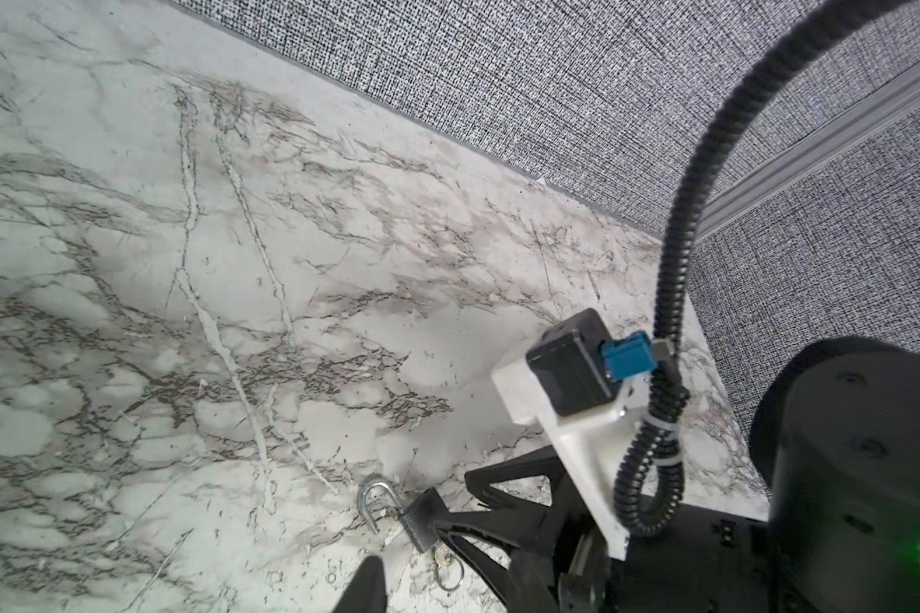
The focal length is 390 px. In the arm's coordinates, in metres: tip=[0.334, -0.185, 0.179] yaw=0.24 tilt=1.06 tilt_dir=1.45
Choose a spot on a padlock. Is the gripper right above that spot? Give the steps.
Padlock: pixel (422, 520)
Going straight down, the gripper lands at: (276, 579)
Offset right in the picture ≈ 0.088 m
Offset up in the picture ≈ 0.032 m
Picture right, in the arm's axes = (cos(yaw), sin(yaw)) = (cos(0.24), sin(0.24)) = (0.971, 0.238)
Picture up, in the arm's axes = (-sin(yaw), cos(yaw)) = (-0.238, 0.971)
Move = offset right × picture right + offset up × picture up = 0.088 × (0.971, 0.238) + 0.032 × (-0.238, 0.971) = (0.078, 0.052) m
Target = tip + move = (0.334, -0.185) + (0.078, 0.052) = (0.412, -0.133) m
Distance to move = √(0.078² + 0.052²) = 0.094 m
Lined up (within 0.02 m)? 0.094 ≥ 0.02, so no
